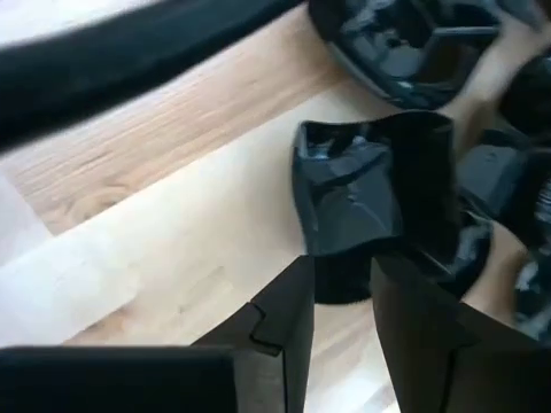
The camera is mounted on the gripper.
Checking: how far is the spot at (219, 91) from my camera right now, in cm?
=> 17.6cm.
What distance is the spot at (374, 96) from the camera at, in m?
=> 0.195m.
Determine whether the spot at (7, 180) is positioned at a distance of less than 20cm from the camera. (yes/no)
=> Yes.
